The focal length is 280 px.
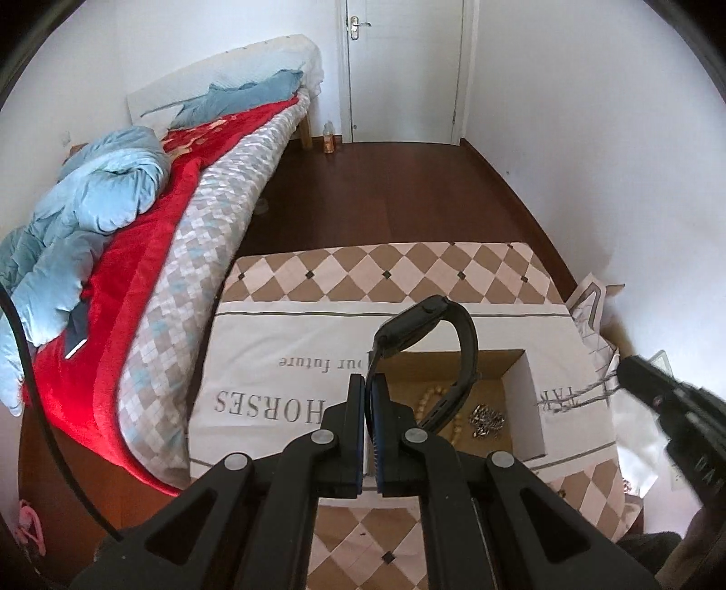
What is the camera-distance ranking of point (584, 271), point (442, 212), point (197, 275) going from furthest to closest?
point (442, 212), point (584, 271), point (197, 275)

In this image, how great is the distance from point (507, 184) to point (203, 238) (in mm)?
1580

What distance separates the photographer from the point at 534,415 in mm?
230

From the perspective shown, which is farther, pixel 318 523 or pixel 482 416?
pixel 482 416

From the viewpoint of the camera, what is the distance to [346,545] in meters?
0.21

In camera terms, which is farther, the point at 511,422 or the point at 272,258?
the point at 272,258

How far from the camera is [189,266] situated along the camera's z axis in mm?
446

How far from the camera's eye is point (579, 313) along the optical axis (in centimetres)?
60.0

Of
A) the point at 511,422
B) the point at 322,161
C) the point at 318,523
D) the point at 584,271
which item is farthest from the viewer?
the point at 322,161

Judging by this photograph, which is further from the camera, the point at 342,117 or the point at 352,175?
the point at 342,117

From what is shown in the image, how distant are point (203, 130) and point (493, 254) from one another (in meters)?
1.52

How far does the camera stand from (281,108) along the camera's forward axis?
1.09 m

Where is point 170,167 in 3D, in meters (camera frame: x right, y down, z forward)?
(-0.604, -0.436, 0.624)

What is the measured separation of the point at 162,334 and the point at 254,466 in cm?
40.8

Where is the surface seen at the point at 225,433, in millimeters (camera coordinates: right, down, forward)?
(-168, 151, 281)

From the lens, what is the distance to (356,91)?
1.55 metres

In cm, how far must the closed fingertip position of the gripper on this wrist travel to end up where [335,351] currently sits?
22.6

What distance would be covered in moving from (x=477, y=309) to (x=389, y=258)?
0.16 meters

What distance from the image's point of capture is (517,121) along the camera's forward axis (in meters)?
1.10

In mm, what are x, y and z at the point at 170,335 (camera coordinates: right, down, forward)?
(-310, 43, 363)

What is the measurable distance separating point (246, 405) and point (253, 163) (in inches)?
29.21

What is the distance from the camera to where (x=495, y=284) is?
0.42 m

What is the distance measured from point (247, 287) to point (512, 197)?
1.50 metres

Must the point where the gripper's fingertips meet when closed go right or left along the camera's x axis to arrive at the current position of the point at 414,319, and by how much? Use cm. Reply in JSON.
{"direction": "right", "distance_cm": 2.2}

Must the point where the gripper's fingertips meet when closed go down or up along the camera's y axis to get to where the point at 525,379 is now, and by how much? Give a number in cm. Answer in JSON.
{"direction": "down", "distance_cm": 4.2}

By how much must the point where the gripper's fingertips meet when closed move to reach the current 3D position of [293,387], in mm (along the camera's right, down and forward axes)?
(-87, 62, 191)

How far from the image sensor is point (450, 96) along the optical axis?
156.1 cm
